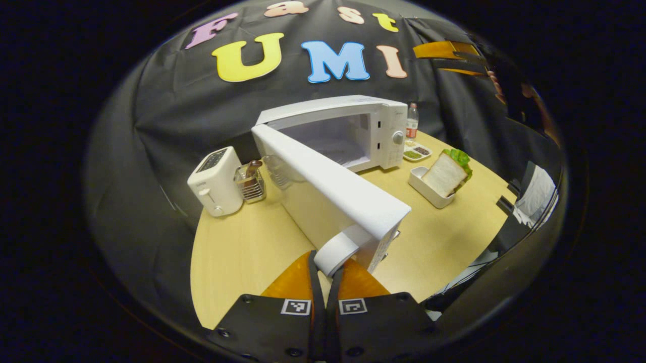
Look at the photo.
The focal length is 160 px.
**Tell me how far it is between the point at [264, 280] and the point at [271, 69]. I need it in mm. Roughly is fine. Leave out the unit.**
876

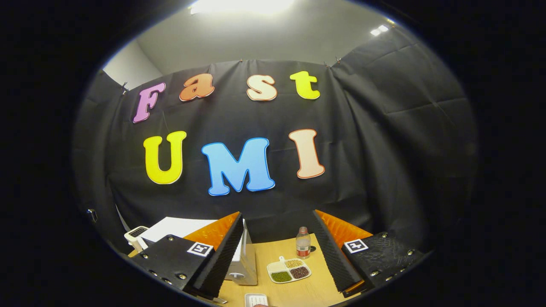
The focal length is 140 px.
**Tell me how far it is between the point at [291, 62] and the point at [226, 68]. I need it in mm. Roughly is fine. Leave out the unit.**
470

